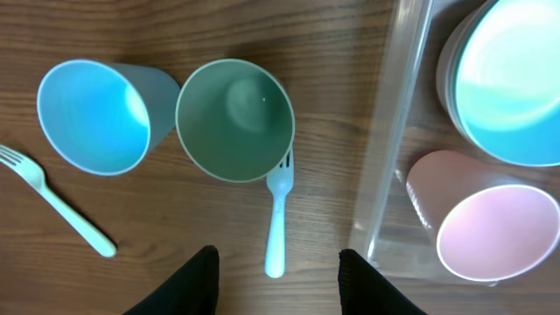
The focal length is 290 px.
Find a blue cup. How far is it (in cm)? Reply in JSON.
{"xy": [106, 101], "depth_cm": 23.5}
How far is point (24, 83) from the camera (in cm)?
26.5
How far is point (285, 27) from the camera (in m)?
0.23
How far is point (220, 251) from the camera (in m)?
0.32
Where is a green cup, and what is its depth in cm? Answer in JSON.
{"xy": [236, 121], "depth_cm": 25.6}
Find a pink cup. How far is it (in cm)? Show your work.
Pixel: (491, 217)
Edges: (453, 272), (499, 173)
Size in pixels = √((499 − 453)² + (272 − 173)²) = 109 px
Real size ≈ 7.4 cm
Depth = focal length × real size ÷ size in pixels = 290 × 7.4 ÷ 109 = 19.7 cm
